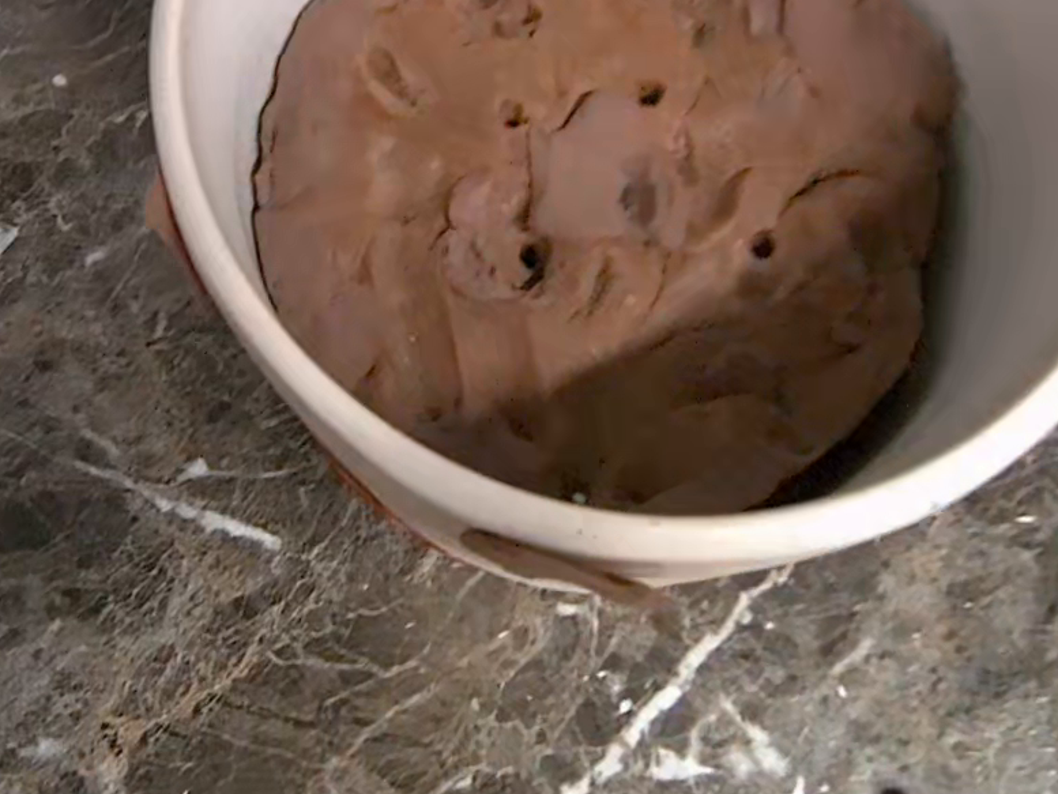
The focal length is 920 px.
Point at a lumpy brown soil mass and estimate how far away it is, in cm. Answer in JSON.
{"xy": [609, 113], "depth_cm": 24.0}
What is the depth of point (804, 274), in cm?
23.0
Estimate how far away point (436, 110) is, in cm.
24.6
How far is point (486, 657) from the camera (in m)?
0.31
